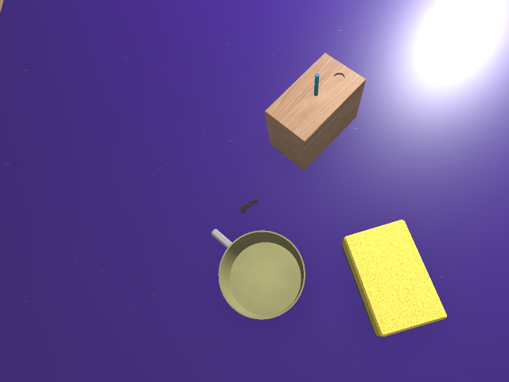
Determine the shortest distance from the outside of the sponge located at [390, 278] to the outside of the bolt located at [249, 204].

11 cm.

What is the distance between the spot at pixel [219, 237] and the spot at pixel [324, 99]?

20 cm.

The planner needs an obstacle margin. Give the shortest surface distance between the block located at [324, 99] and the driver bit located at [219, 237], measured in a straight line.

13 cm.

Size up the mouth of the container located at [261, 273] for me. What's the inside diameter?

9 cm.

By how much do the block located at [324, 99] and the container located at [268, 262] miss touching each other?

10 cm.

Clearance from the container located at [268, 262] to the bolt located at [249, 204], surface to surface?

4 cm.

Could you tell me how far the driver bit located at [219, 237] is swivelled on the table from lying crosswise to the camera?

41 degrees.

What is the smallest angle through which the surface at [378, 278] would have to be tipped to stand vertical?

90 degrees.

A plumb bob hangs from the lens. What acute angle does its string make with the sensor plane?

69 degrees.

